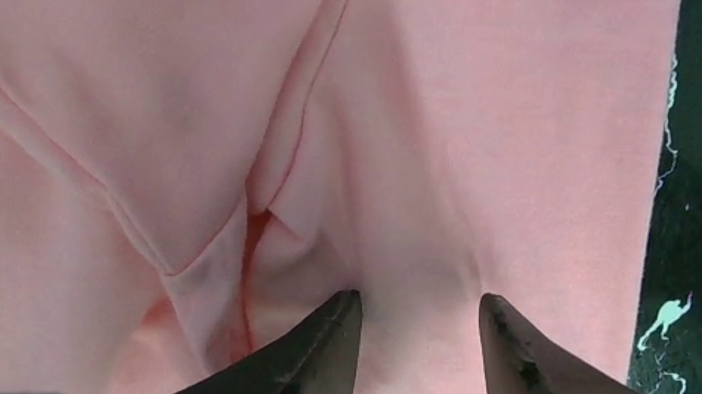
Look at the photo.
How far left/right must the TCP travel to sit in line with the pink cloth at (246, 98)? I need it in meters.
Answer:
Around 0.035 meters to the left.
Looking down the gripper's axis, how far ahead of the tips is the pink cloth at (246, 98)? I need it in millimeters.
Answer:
I'd say 18 millimeters.
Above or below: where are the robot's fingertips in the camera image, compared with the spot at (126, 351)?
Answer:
The robot's fingertips appear above the spot at (126, 351) in the camera image.
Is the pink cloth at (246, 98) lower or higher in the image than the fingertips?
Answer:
The pink cloth at (246, 98) is higher in the image.
